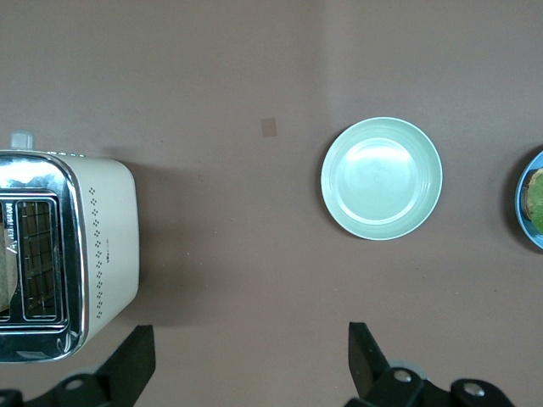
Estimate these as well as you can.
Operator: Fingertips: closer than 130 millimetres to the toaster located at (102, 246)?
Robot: no
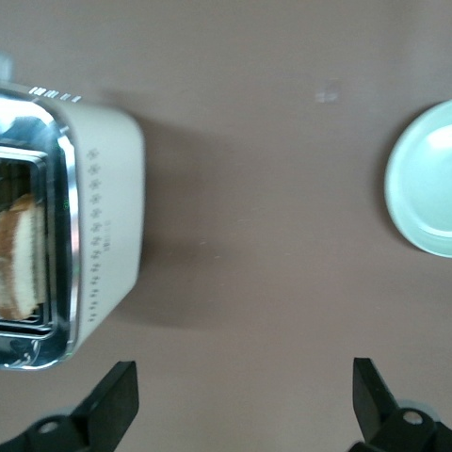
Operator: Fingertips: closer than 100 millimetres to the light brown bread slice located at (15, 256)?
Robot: no
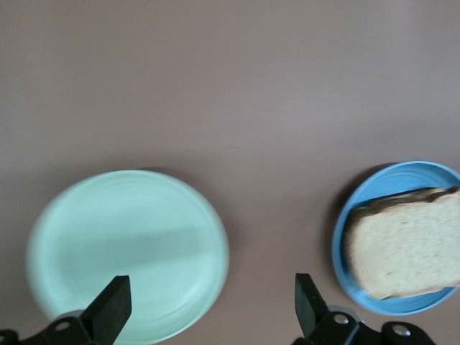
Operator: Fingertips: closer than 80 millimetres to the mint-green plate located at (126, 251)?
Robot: no
